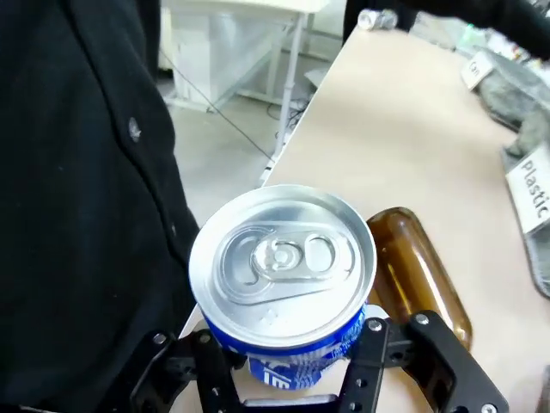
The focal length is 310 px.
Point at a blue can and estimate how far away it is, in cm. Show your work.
Position in the image: (284, 261)
Edges: (220, 343), (353, 210)
Size in the image = √((353 - 220)² + (343 - 210)²) = 188 px
Actual size ≈ 6.4 cm
Distance = focal length × actual size / size in the image = 310 × 6.4 / 188 = 10.6 cm
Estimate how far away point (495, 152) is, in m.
0.394
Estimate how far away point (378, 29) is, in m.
0.714
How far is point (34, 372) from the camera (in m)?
0.124
